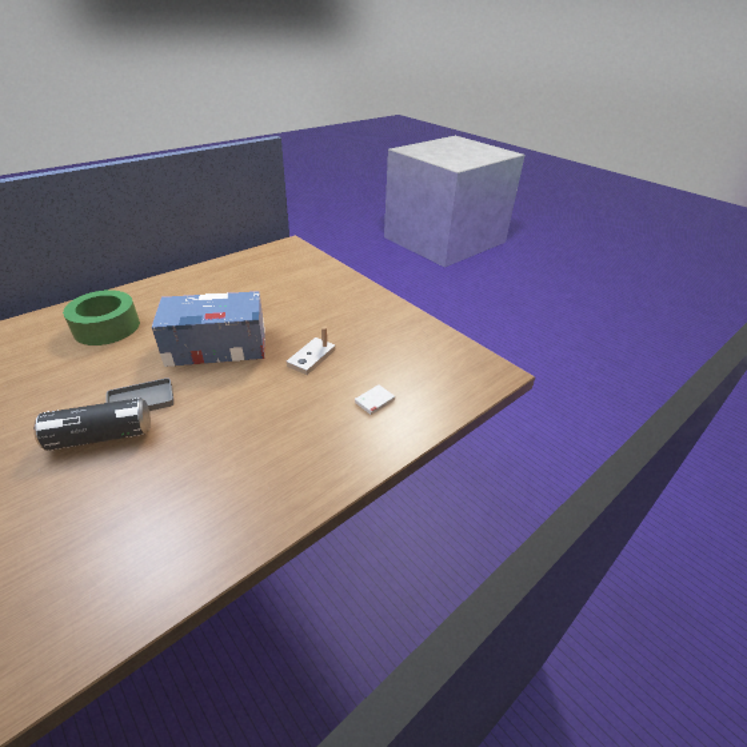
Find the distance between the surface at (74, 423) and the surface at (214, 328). ~0.24 metres.
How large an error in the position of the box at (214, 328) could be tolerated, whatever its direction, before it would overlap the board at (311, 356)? ~0.05 metres.
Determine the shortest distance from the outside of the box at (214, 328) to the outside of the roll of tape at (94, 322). ~0.07 metres.
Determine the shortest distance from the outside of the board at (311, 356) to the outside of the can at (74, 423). ~0.23 metres.
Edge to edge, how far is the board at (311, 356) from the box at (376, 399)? ~0.11 metres.
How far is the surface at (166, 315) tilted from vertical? ~90°.
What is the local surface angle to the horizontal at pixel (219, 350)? ~90°.
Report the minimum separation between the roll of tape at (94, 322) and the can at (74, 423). ~0.21 metres.
